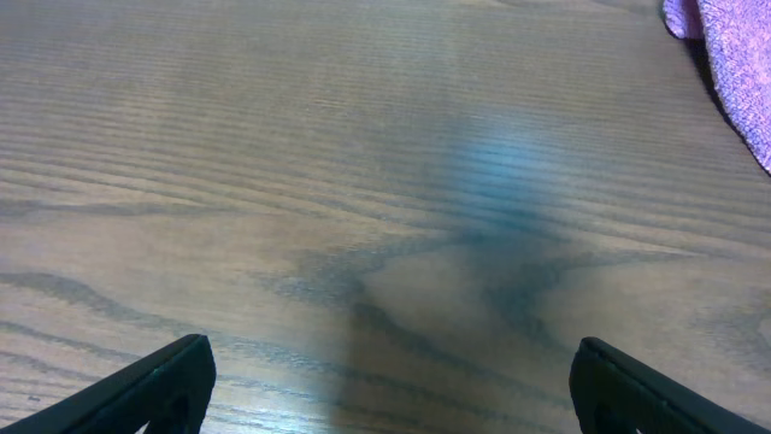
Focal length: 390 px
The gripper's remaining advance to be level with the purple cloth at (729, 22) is 207 mm.
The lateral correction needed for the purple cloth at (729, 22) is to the right.
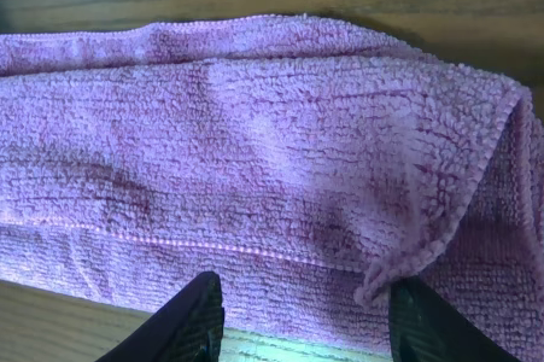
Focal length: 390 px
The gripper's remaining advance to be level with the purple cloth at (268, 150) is 49 mm.
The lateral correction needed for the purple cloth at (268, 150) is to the left.
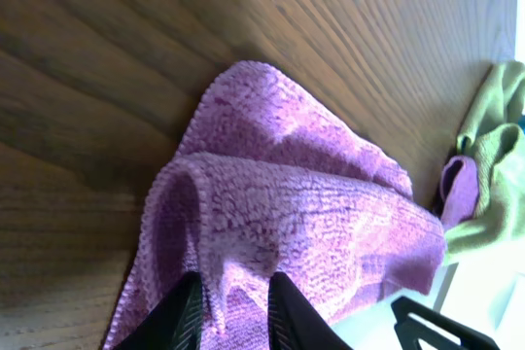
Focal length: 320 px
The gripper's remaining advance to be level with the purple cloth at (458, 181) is 279 mm.
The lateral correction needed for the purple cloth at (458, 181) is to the right.
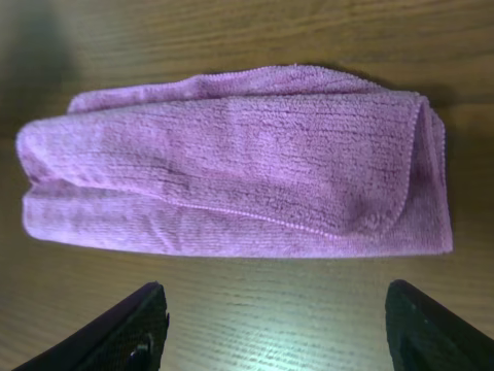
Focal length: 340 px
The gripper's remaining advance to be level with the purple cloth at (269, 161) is 107 mm.
